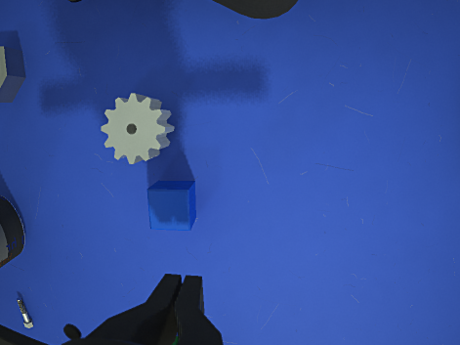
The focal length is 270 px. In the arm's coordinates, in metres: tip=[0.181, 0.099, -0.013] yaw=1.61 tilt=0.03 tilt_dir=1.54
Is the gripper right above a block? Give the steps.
Block: pixel (172, 205)
Going straight down, the gripper lands at: (202, 238)
Offset right in the picture ≈ -0.011 m
Offset up in the picture ≈ 0.028 m
Picture right, in the arm's axes = (cos(yaw), sin(yaw)) = (cos(1.61), sin(1.61)) = (-0.039, 0.999)
Picture up, in the arm's axes = (-sin(yaw), cos(yaw)) = (-0.999, -0.039)
Move = offset right × picture right + offset up × picture up = -0.011 × (-0.039, 0.999) + 0.028 × (-0.999, -0.039) = (-0.028, -0.012) m
Target = tip + move = (0.181, 0.099) + (-0.028, -0.012) = (0.153, 0.087) m
Length of the move = √((-0.028)² + (-0.012)²) = 0.030 m
Lined up (within 0.02 m)? 0.030 ≥ 0.02, so no
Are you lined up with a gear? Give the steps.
Gear: pixel (145, 125)
Going straight down, the gripper lands at: (202, 238)
Offset right in the picture ≈ -0.025 m
Offset up in the picture ≈ 0.069 m
Picture right, in the arm's axes = (cos(yaw), sin(yaw)) = (cos(1.61), sin(1.61)) = (-0.039, 0.999)
Picture up, in the arm's axes = (-sin(yaw), cos(yaw)) = (-0.999, -0.039)
Move = offset right × picture right + offset up × picture up = -0.025 × (-0.039, 0.999) + 0.069 × (-0.999, -0.039) = (-0.068, -0.028) m
Target = tip + move = (0.181, 0.099) + (-0.068, -0.028) = (0.113, 0.071) m
Length of the move = √((-0.068)² + (-0.028)²) = 0.074 m
Lined up (within 0.02 m)? 0.074 ≥ 0.02, so no
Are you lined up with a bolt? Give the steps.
Bolt: pixel (27, 320)
Going straight down, the gripper lands at: (202, 238)
Offset right in the picture ≈ -0.177 m
Offset up in the picture ≈ -0.098 m
Picture right, in the arm's axes = (cos(yaw), sin(yaw)) = (cos(1.61), sin(1.61)) = (-0.039, 0.999)
Picture up, in the arm's axes = (-sin(yaw), cos(yaw)) = (-0.999, -0.039)
Move = offset right × picture right + offset up × picture up = -0.177 × (-0.039, 0.999) + (-0.098) × (-0.999, -0.039) = (0.105, -0.173) m
Target = tip + move = (0.181, 0.099) + (0.105, -0.173) = (0.286, -0.074) m
Length of the move = √(0.105² + (-0.173)²) = 0.202 m
Lined up (within 0.02 m)? 0.202 ≥ 0.02, so no
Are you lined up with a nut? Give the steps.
Nut: pixel (7, 76)
Going straight down, the gripper lands at: (202, 238)
Offset right in the picture ≈ -0.130 m
Offset up in the picture ≈ 0.108 m
Picture right, in the arm's axes = (cos(yaw), sin(yaw)) = (cos(1.61), sin(1.61)) = (-0.039, 0.999)
Picture up, in the arm's axes = (-sin(yaw), cos(yaw)) = (-0.999, -0.039)
Move = offset right × picture right + offset up × picture up = -0.130 × (-0.039, 0.999) + 0.108 × (-0.999, -0.039) = (-0.103, -0.134) m
Target = tip + move = (0.181, 0.099) + (-0.103, -0.134) = (0.078, -0.035) m
Length of the move = √((-0.103)² + (-0.134)²) = 0.169 m
Lined up (within 0.02 m)? 0.169 ≥ 0.02, so no
